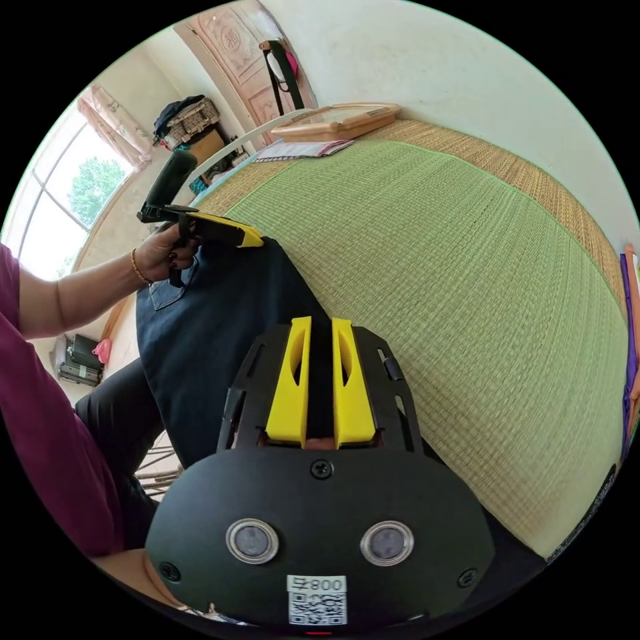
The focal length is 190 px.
Which is nearest the camera out of point (255, 253) and point (188, 363)?
A: point (255, 253)
B: point (188, 363)
Answer:
B
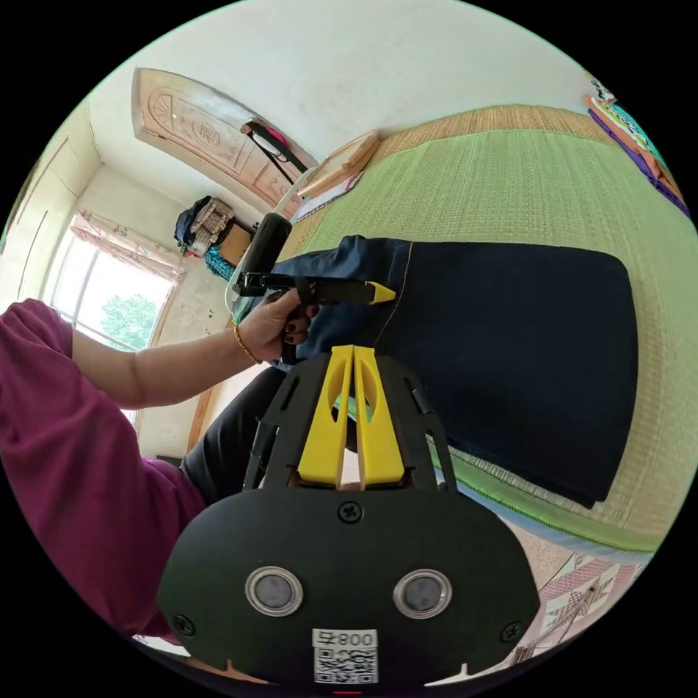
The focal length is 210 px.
Which is nearest the camera out of point (477, 204) and point (396, 446)?
A: point (396, 446)
B: point (477, 204)
Answer:
A
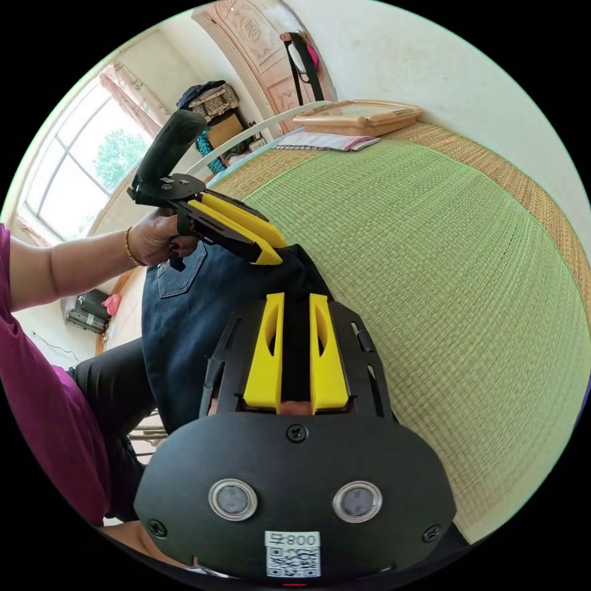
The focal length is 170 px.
Which is nearest the camera out of point (375, 311) and point (172, 272)?
A: point (172, 272)
B: point (375, 311)
Answer:
B
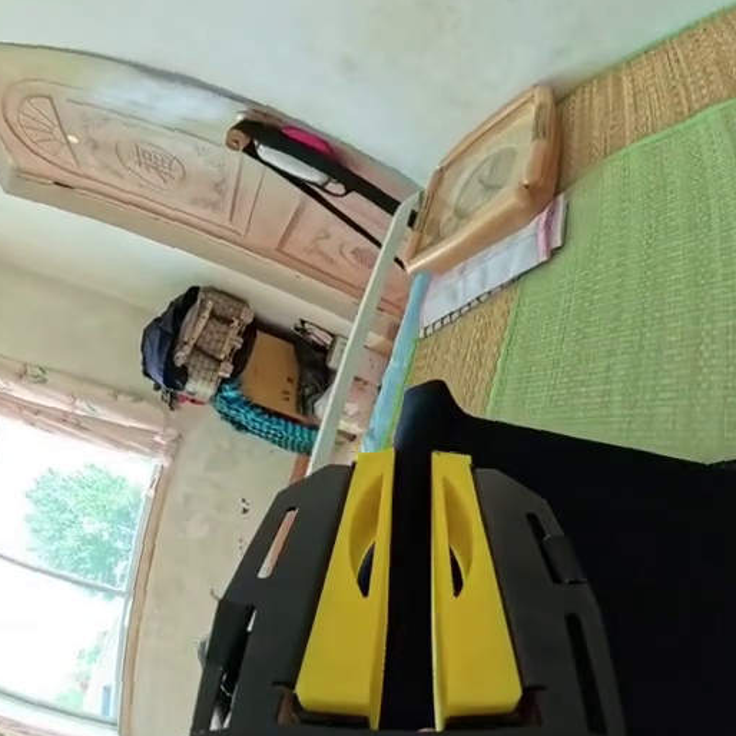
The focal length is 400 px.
Which is nearest the camera out of point (142, 473) and point (655, 214)?
A: point (655, 214)
B: point (142, 473)
Answer:
A
